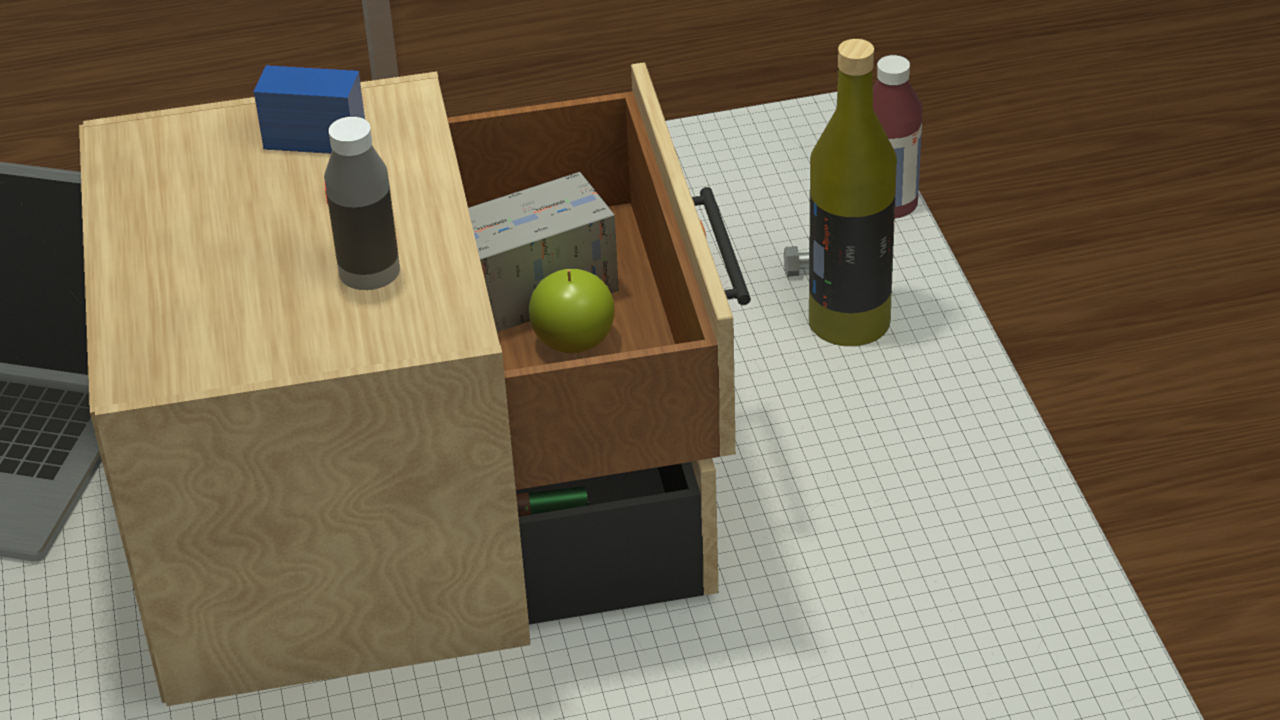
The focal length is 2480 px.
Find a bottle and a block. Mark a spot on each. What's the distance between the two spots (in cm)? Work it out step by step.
Bottle: at (852, 212), depth ≈ 216.7 cm
Block: at (304, 106), depth ≈ 196.5 cm
Offset across the image ≈ 45.8 cm
Depth offset = 216.7 - 196.5 = 20.2 cm
Total distance = √(offset across the image² + depth offset²) = √(45.8² + 20.2²) = 50.1 cm
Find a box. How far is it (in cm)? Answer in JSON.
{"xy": [542, 242], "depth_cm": 201.2}
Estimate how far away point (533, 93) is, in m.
4.114
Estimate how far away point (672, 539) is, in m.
1.980
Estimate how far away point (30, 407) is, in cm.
222.8
